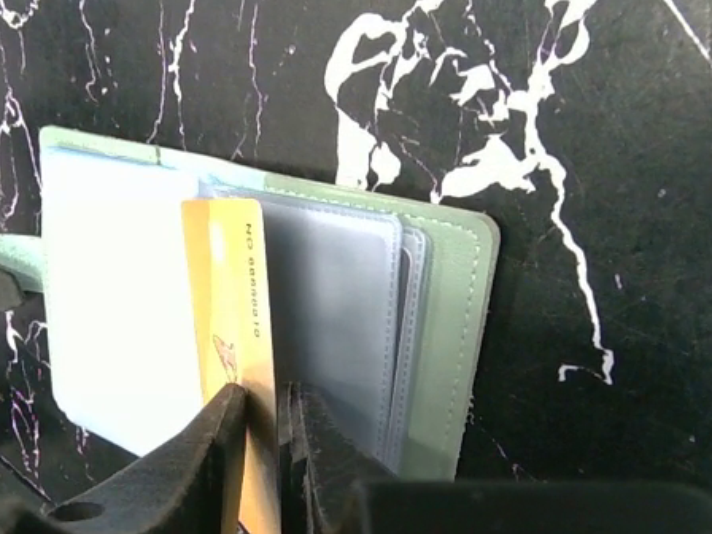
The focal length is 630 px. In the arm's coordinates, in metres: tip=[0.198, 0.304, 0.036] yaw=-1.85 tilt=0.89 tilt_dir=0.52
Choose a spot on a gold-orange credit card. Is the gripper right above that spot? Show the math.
Gold-orange credit card: at (223, 229)
Going straight down, the gripper lands at: (262, 394)
Offset right in the image ~ -0.012 m
Offset up in the image ~ 0.037 m
Image right, in the arm's axes = (cos(yaw), sin(yaw)) = (cos(-1.85), sin(-1.85)) = (-0.276, -0.961)
Image up, in the arm's axes = (-sin(yaw), cos(yaw)) = (0.961, -0.276)
Move = offset right * image right + offset up * image up = -0.012 * (-0.276, -0.961) + 0.037 * (0.961, -0.276) = (0.039, 0.001) m
New position = tip + move = (0.198, 0.304) + (0.039, 0.001) = (0.237, 0.305) m
Distance to move = sqrt(0.039**2 + 0.001**2) = 0.039 m
Lined up (within 0.02 m)? 0.039 >= 0.02, so no
